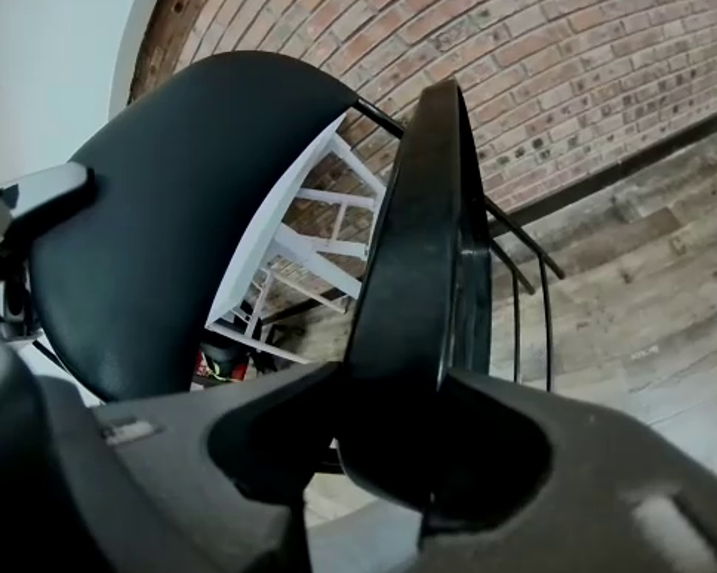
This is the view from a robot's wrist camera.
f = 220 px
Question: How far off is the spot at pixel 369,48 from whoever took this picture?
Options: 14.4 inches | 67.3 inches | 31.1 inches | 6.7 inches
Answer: 14.4 inches

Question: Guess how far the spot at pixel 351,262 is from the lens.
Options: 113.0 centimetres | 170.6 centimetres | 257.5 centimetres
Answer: 113.0 centimetres

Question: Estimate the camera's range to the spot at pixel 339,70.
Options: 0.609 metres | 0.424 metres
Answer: 0.424 metres

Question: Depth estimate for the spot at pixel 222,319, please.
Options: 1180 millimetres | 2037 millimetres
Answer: 1180 millimetres

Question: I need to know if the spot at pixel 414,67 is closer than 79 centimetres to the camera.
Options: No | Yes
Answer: Yes

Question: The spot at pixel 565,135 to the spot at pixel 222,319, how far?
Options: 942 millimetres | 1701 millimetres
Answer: 1701 millimetres

